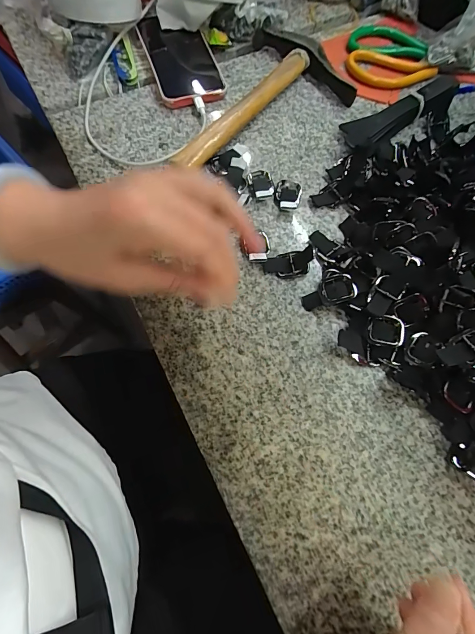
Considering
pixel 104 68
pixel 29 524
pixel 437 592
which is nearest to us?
pixel 437 592

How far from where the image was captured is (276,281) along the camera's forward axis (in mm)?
304

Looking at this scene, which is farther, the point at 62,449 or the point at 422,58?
the point at 422,58

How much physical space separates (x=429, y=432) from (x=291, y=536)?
0.13 meters

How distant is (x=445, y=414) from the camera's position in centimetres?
26.4

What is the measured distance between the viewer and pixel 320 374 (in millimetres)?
276

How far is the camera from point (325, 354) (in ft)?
0.93

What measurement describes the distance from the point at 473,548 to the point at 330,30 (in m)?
0.59

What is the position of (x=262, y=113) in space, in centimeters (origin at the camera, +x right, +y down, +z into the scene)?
(2.8, -22.8, 37.4)

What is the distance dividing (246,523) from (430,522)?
13.3cm

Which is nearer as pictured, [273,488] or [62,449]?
[273,488]

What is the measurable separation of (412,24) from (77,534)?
0.67m

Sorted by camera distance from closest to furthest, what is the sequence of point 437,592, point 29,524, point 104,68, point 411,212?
point 437,592
point 29,524
point 411,212
point 104,68

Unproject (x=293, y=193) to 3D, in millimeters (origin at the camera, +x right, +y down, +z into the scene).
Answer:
(56, -122, 330)

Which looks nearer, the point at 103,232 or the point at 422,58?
the point at 103,232

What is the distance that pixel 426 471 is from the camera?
0.831 ft

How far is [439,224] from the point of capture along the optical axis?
28.4cm

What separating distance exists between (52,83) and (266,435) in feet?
1.46

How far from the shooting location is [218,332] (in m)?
0.29

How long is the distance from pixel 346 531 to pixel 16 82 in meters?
1.49

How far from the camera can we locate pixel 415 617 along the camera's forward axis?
0.559ft

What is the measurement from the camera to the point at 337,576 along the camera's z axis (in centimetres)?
22.8

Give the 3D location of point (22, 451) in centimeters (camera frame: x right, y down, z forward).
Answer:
(-17.6, 11.0, 27.3)
